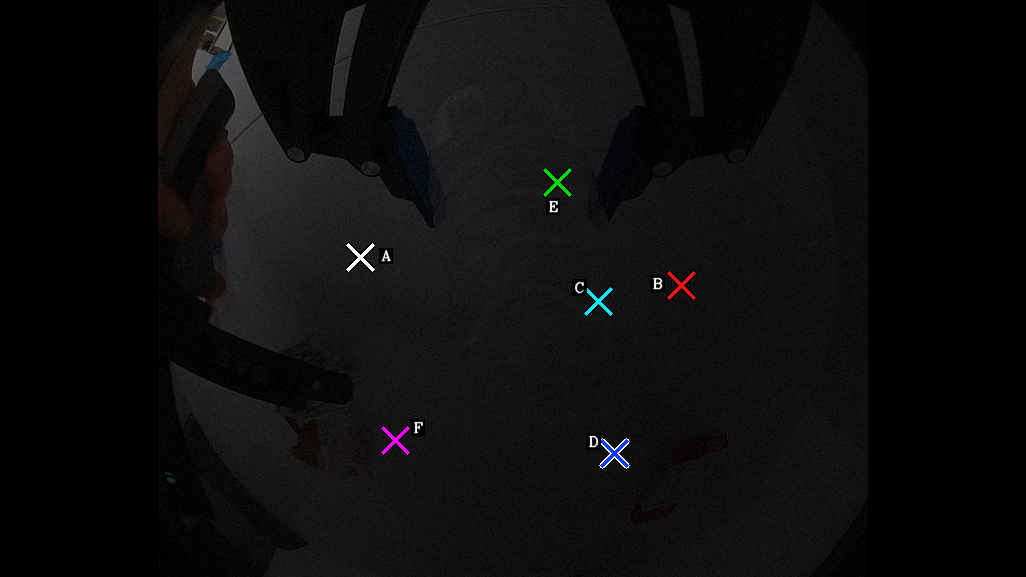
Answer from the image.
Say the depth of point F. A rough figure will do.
about 8 inches
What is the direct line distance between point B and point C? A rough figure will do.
about 4 inches
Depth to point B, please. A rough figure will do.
about 7 inches
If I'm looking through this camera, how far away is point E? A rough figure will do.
about 5 inches
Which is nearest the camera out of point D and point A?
point A
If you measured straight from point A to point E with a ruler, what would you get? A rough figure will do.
about 5 inches
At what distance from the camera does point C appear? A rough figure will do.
about 5 inches
